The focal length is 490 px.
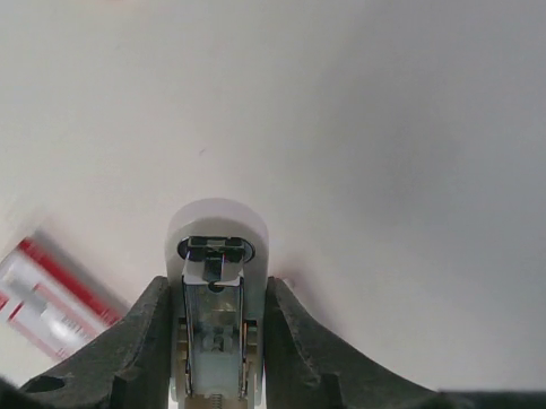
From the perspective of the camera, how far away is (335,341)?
95 mm

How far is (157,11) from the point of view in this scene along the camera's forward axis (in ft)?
0.74

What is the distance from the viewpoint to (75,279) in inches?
9.20

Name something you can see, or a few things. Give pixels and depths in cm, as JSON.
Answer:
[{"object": "staples", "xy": [217, 235], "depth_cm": 12.7}]

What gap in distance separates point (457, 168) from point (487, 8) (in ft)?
0.25

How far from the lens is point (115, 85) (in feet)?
0.75

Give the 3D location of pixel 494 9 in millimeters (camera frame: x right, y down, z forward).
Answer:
(102, -91, 242)

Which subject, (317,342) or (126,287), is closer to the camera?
(317,342)

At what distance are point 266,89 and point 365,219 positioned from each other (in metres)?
0.08

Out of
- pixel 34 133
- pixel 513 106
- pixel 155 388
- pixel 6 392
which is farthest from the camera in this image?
pixel 513 106

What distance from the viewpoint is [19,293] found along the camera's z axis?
219mm

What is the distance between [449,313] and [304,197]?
9.7 centimetres

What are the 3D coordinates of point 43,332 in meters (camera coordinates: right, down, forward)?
(-0.113, 0.063, 0.226)

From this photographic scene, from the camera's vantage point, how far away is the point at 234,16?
23.0 centimetres

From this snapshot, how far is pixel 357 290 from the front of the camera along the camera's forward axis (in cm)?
25.0

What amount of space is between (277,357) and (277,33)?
178mm

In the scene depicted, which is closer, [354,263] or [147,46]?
[147,46]

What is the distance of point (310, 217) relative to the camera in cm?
24.4
